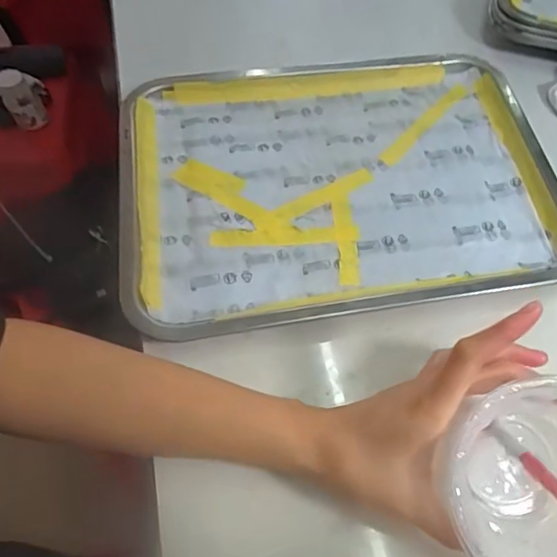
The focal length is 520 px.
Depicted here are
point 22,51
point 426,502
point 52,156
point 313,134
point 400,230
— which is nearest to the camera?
point 426,502

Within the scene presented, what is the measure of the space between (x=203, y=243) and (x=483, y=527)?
0.28 meters

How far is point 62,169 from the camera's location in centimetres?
86.5

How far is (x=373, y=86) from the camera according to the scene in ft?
1.65

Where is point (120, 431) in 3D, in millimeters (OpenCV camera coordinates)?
(-91, 91, 320)

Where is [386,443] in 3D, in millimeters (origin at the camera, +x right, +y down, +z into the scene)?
(59, 89, 274)

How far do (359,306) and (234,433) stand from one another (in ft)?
0.41

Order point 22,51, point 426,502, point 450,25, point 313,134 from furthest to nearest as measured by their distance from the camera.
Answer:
point 22,51 → point 450,25 → point 313,134 → point 426,502

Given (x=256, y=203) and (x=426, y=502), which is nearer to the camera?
(x=426, y=502)

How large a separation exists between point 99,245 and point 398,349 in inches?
19.93

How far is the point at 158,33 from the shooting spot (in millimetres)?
745

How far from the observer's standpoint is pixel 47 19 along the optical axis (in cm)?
103.3

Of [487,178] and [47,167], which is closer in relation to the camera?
[487,178]

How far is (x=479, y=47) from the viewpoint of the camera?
1.785 feet

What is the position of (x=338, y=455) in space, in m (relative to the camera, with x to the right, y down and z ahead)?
(0.035, 0.099, 0.285)

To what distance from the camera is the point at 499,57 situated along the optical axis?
531 millimetres

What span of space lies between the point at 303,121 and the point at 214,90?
0.282 feet

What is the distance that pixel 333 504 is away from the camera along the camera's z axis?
31.9 cm

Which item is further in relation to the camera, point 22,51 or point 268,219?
point 22,51

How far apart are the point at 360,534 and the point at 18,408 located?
0.21 m

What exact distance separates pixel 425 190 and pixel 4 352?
0.33 metres

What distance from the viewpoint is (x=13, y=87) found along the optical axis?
34.25 inches

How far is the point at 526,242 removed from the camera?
0.41 meters
